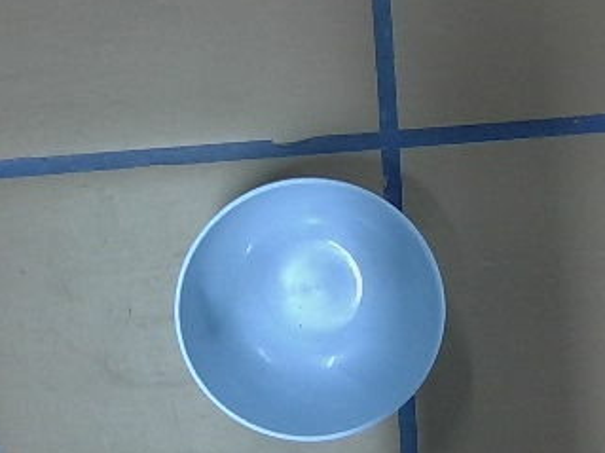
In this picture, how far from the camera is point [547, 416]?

Around 51.0 cm

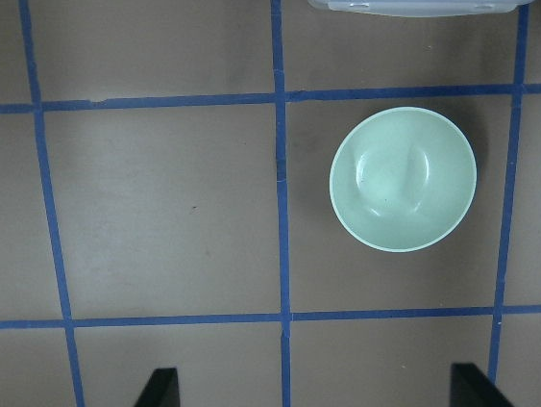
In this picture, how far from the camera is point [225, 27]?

Around 43.6 cm

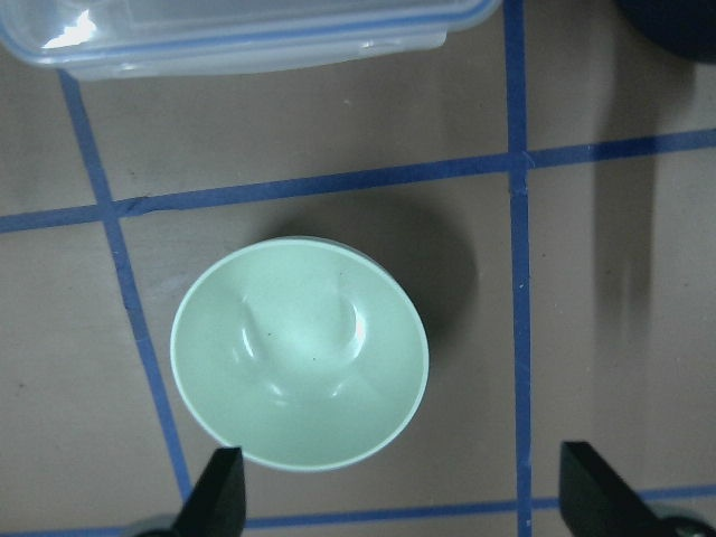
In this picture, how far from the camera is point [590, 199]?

Around 29.0 cm

